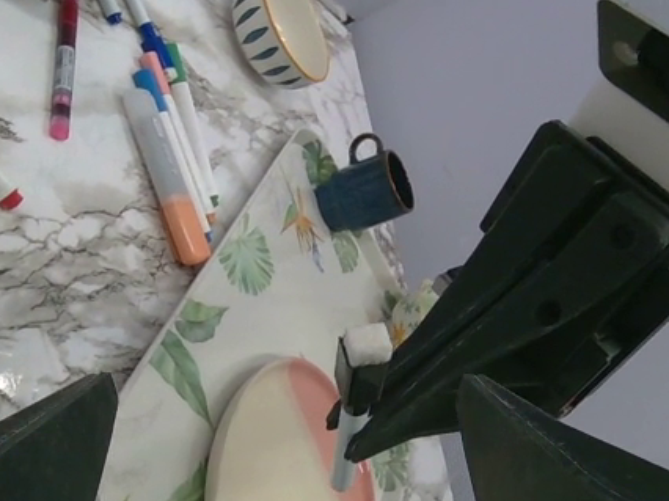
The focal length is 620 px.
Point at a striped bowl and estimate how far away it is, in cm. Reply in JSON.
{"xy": [278, 25], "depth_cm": 51.0}
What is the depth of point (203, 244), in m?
0.41
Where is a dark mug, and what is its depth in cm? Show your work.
Position in the image: (366, 190)
Endpoints: (316, 199), (403, 167)
Size in pixels = √((403 - 316)² + (199 - 167)²) = 93 px
Physical size ≈ 9.2 cm
Depth = focal length · physical size / size in pixels = 620 · 9.2 / 93 = 61.3 cm
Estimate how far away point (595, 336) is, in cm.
21.9
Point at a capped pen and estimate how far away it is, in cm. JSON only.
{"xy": [170, 175], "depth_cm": 39.8}
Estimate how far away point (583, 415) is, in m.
0.73
